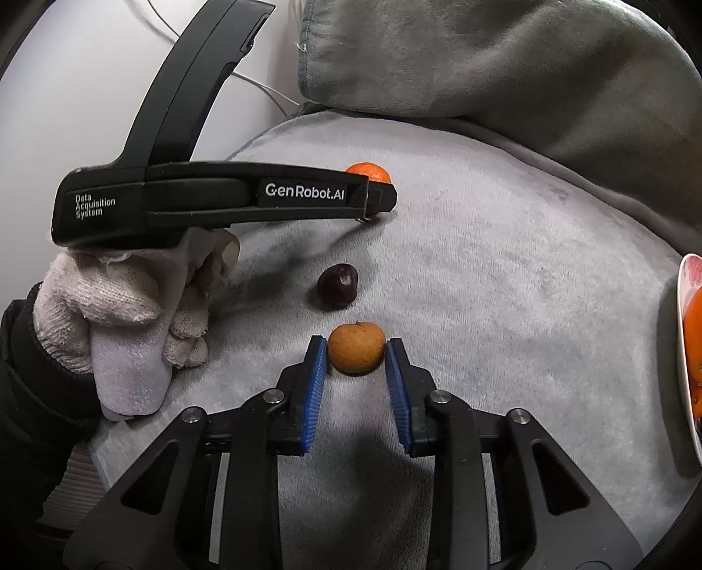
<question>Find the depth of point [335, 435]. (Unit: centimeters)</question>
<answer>10.6</answer>
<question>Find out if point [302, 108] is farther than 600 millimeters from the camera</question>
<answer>No.</answer>
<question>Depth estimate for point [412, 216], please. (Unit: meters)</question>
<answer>0.178</answer>
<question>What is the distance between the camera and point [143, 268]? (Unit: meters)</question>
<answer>0.075</answer>
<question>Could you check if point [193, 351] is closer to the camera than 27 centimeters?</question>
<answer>Yes.</answer>
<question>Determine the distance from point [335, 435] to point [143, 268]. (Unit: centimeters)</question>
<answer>10.4</answer>
